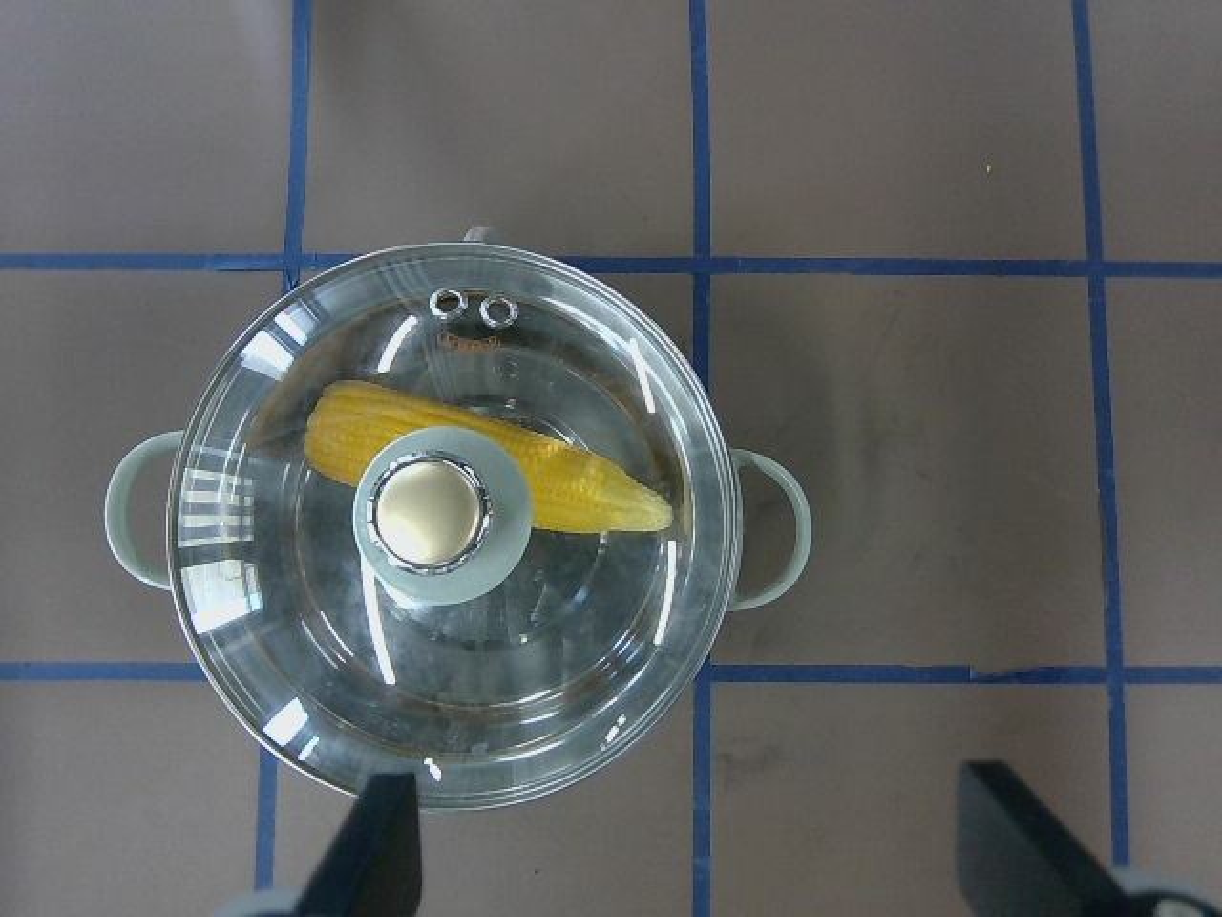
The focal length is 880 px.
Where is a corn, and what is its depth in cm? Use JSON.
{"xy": [552, 480], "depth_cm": 42.4}
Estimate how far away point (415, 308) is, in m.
0.408
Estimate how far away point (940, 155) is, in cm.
52.9
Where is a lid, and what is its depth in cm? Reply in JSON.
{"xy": [428, 511], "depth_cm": 31.7}
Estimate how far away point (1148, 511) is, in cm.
51.2
